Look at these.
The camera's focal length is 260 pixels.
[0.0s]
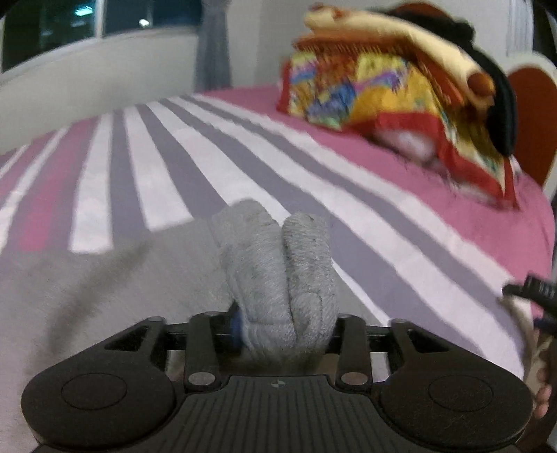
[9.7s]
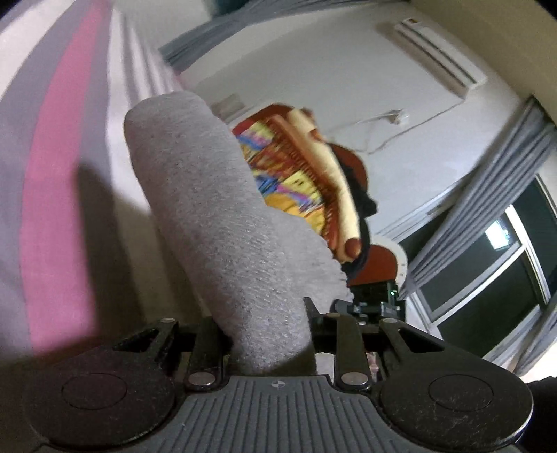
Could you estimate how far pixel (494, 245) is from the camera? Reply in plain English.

Somewhere near 113.6 cm.

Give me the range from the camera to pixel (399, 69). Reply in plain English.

Looks like 134.3 cm.

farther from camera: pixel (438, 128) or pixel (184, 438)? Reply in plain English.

The farther one is pixel (438, 128).

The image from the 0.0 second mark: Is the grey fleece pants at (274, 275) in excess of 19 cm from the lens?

no

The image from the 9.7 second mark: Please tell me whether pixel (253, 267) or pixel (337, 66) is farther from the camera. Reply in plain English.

The farther one is pixel (337, 66).

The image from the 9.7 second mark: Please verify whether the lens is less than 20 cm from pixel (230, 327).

yes

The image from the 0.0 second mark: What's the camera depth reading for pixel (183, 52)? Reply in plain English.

Approximately 121.8 cm.

